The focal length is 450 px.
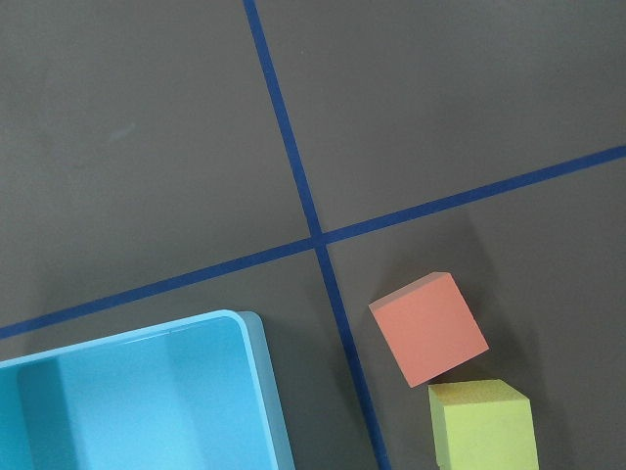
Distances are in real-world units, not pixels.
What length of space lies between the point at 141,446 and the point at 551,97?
1.495ft

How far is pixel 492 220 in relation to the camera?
381mm

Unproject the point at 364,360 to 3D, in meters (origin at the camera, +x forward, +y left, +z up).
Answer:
(0.379, -0.043, -0.103)

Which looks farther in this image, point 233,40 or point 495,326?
point 233,40

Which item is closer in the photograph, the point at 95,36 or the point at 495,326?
the point at 495,326

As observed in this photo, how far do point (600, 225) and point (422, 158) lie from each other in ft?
0.515

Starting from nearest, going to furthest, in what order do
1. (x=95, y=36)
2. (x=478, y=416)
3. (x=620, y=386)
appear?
(x=478, y=416) < (x=620, y=386) < (x=95, y=36)

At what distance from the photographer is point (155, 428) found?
0.382 meters

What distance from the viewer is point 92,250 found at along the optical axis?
398mm

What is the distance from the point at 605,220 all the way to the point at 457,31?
0.203m

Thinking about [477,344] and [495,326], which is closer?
[477,344]

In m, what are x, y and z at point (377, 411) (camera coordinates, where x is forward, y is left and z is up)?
(0.376, -0.053, -0.145)

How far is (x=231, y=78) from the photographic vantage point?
400mm

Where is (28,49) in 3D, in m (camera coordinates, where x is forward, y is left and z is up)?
(0.413, 0.260, 0.171)

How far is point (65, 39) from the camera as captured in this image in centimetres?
41.1

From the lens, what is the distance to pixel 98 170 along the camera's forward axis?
402 millimetres

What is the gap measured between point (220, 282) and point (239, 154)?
0.369 ft

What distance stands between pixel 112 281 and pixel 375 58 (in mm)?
300

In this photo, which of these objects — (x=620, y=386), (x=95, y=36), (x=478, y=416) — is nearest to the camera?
(x=478, y=416)

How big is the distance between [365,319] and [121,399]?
217mm

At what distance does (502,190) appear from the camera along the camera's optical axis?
1.254 feet

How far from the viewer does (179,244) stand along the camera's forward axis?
394 mm

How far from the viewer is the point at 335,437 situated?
37.7 cm
